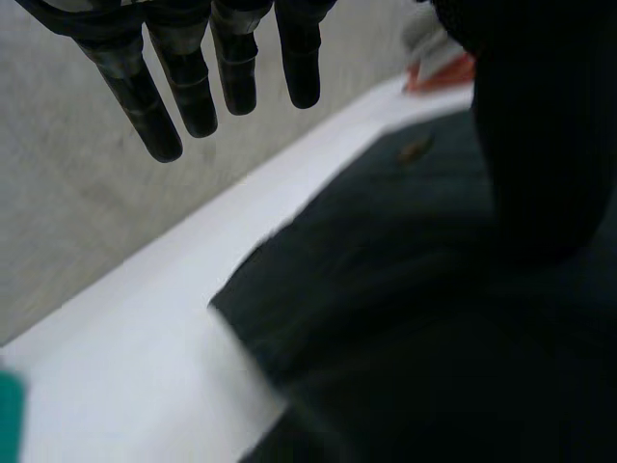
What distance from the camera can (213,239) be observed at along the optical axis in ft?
1.504

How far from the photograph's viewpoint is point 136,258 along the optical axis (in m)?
0.565

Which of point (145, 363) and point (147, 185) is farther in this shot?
point (147, 185)

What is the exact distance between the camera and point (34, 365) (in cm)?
38.7

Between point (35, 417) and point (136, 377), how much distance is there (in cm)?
9.7

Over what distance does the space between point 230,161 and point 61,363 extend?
41.8 cm

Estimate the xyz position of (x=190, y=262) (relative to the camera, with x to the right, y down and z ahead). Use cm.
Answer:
(-13.4, 3.2, 42.4)

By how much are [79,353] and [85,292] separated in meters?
0.214

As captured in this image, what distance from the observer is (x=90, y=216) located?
1.821 feet

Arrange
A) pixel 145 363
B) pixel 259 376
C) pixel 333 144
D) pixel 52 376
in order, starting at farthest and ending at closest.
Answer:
pixel 333 144
pixel 52 376
pixel 145 363
pixel 259 376

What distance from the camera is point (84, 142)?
1.780ft

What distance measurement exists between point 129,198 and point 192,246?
183 millimetres

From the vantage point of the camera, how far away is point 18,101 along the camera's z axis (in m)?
0.495

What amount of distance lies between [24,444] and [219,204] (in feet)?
1.303

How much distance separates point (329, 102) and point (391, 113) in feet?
0.826

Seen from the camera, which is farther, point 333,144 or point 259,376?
point 333,144

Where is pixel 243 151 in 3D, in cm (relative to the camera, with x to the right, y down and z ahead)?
(-12.0, -15.0, 68.8)

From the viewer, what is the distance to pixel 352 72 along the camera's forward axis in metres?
0.818

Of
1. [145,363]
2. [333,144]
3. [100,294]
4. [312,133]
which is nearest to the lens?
[145,363]

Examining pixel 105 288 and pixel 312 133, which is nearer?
pixel 105 288

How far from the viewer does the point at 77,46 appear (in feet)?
1.727

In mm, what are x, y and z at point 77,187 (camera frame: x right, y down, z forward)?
(-335, -68, 543)

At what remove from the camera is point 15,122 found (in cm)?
49.5
